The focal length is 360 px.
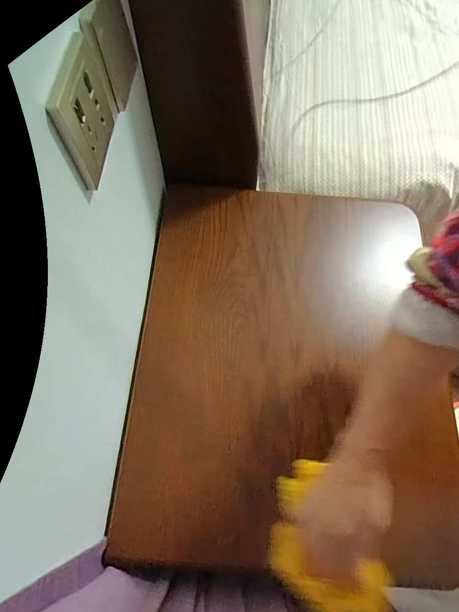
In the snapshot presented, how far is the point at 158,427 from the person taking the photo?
1.579ft

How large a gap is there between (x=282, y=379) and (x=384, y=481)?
176mm

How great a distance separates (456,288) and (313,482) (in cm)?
27.7

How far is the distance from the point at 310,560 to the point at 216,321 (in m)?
0.32

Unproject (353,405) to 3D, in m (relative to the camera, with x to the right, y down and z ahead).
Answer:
(0.171, 0.136, 0.489)

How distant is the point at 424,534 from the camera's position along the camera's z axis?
41.4 centimetres

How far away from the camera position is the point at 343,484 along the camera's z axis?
1.343 feet

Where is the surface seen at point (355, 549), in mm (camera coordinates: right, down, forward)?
(138, 266, 390)

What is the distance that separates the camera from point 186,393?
0.50 m

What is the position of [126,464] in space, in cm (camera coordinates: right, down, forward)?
(-13.2, 20.4, 46.0)

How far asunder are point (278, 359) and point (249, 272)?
0.485ft

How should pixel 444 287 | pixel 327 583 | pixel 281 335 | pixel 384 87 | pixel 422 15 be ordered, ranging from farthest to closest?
1. pixel 384 87
2. pixel 422 15
3. pixel 281 335
4. pixel 327 583
5. pixel 444 287

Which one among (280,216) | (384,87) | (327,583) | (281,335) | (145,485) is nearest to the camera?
(327,583)

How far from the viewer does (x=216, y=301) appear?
550 millimetres

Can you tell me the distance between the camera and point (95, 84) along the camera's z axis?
0.32m

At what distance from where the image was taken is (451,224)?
1.081ft

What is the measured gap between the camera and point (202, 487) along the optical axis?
0.46m

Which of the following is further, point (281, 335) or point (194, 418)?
point (281, 335)

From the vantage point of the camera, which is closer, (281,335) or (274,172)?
(281,335)

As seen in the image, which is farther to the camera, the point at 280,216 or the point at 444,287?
the point at 280,216

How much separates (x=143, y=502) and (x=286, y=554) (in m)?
0.18

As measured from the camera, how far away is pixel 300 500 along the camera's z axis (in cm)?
42.6

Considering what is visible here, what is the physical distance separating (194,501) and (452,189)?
705 millimetres
